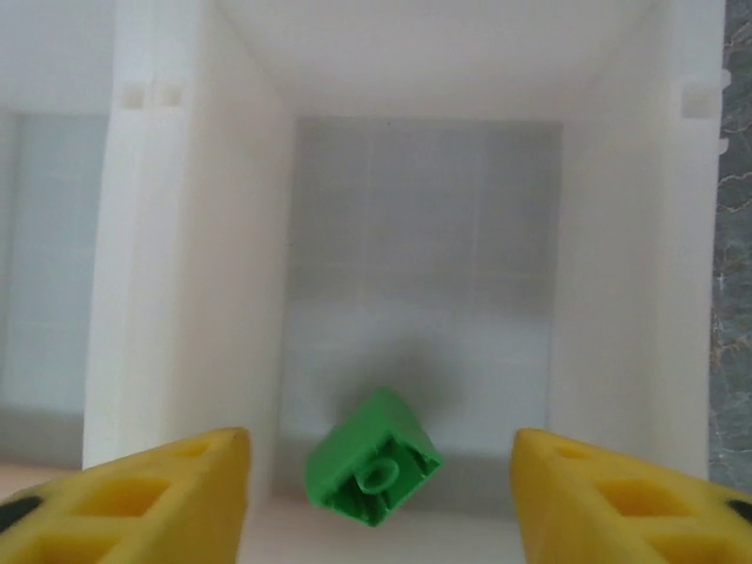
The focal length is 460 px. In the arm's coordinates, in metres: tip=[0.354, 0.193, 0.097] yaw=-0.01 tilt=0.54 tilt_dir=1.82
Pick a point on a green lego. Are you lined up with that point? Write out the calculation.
Green lego: at (377, 457)
Spot straight below the gripper: (413, 386)
Offset right in the image ≈ -0.007 m
Offset up in the image ≈ -0.012 m
Image right, in the arm's axes = (cos(yaw), sin(yaw)) = (cos(-0.01), sin(-0.01)) = (1.000, -0.010)
Image up, in the arm's axes = (-sin(yaw), cos(yaw)) = (0.010, 1.000)
Move = offset right * image right + offset up * image up = -0.007 * (1.000, -0.010) + (-0.012) * (0.010, 1.000) = (-0.007, -0.012) m
Target = tip + move = (0.354, 0.193) + (-0.007, -0.012) = (0.347, 0.181) m
Length of the move = sqrt((-0.007)^2 + (-0.012)^2) = 0.014 m
Lined up (within 0.02 m)? 0.014 < 0.02, so yes
